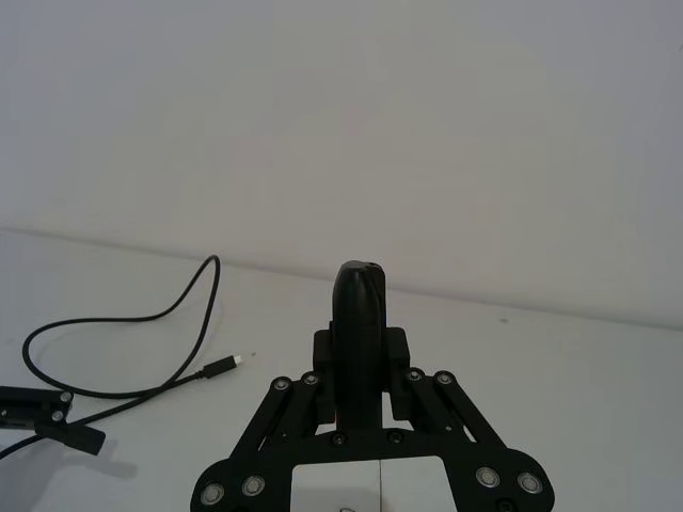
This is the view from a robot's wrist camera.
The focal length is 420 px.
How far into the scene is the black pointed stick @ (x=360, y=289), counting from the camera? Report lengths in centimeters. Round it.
Roughly 15 cm.
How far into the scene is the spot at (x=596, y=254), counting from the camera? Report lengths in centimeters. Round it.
Roughly 52 cm.
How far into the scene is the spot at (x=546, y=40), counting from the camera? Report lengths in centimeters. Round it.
Roughly 44 cm.
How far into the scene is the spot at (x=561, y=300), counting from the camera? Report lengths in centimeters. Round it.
Roughly 56 cm.
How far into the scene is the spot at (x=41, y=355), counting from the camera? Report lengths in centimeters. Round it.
Roughly 37 cm.
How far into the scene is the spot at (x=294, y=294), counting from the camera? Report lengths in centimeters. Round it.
Roughly 48 cm.
